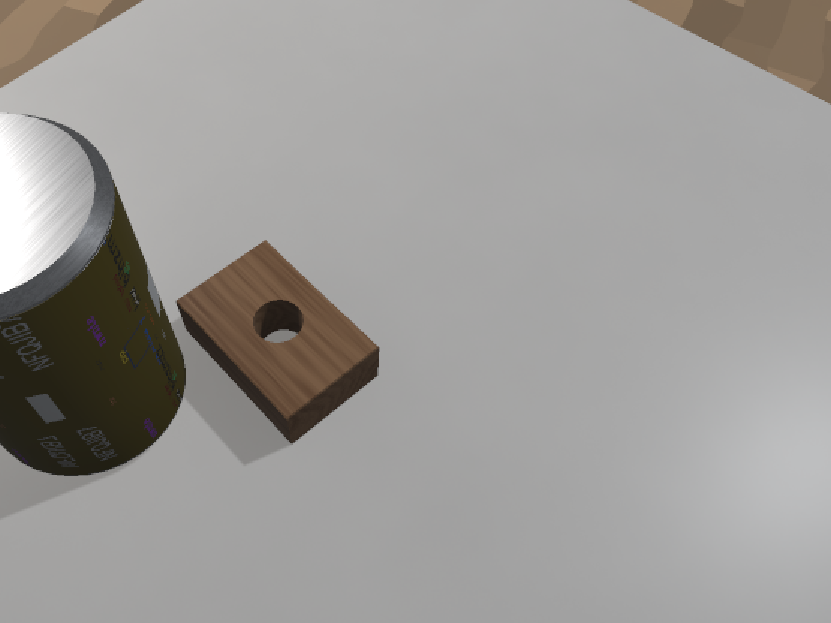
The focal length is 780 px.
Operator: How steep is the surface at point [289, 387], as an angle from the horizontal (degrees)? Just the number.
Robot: 0
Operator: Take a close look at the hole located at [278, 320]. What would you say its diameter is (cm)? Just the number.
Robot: 1.9
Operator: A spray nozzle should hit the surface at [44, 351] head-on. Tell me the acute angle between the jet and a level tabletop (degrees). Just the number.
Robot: 0
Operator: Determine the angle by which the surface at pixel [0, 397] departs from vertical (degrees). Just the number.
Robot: 0
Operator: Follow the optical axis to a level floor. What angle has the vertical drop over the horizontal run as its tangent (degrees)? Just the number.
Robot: 57
